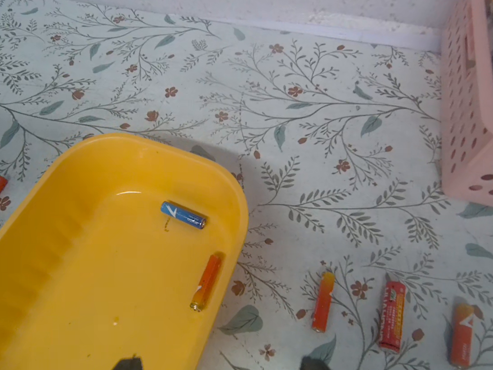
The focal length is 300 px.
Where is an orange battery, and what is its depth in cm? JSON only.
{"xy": [327, 285], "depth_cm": 24.0}
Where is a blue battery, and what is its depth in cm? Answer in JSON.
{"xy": [174, 210], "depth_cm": 27.9}
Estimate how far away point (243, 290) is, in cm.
25.3
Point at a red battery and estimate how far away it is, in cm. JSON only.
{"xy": [396, 289], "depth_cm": 23.1}
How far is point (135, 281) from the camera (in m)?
0.261
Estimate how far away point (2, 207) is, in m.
0.311
